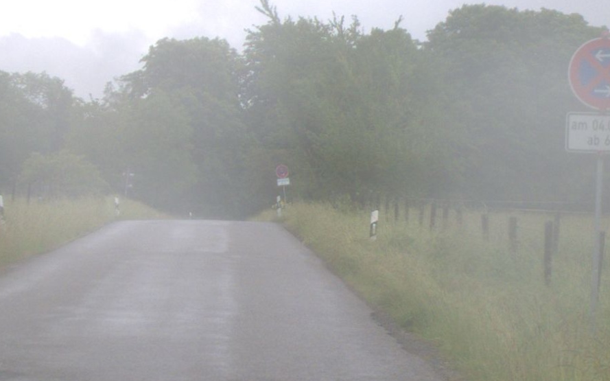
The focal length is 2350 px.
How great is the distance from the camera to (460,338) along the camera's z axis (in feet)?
76.5

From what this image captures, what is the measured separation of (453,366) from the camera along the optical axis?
19.9 m

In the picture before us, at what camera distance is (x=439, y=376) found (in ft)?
61.2

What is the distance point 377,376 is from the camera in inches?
719

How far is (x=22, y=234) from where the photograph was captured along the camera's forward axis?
3842cm

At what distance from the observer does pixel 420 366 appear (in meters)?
19.3
